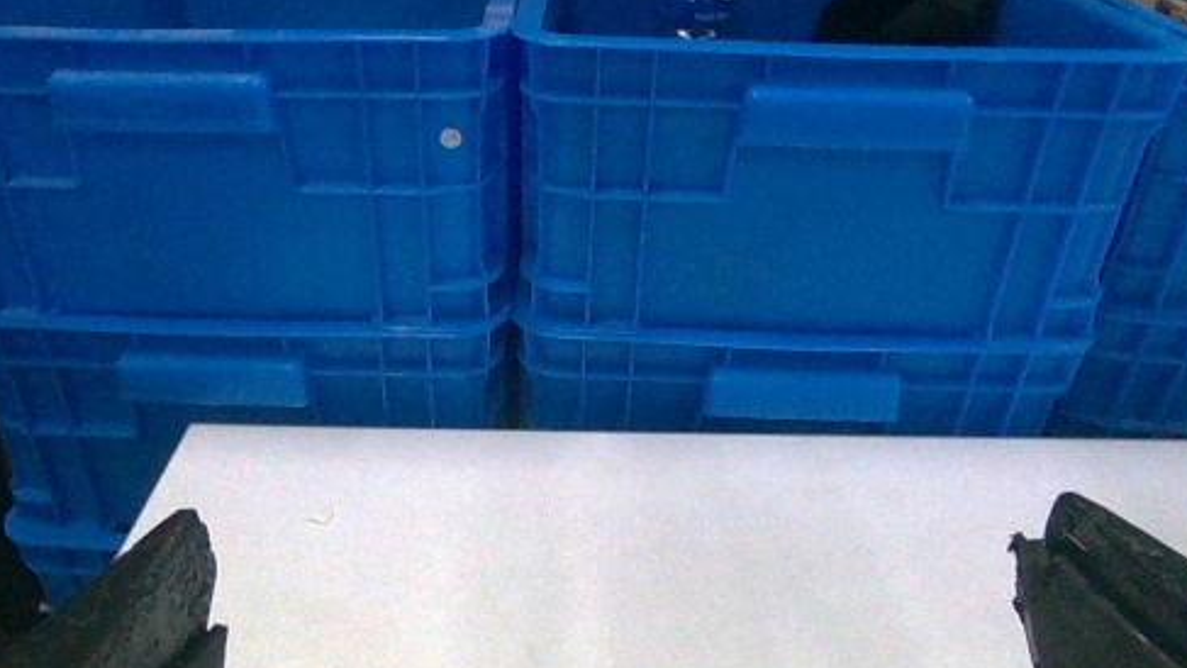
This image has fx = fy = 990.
Q: How long is the large blue crate located at [647, 381], as best you can tell?
A: About 29.3 cm.
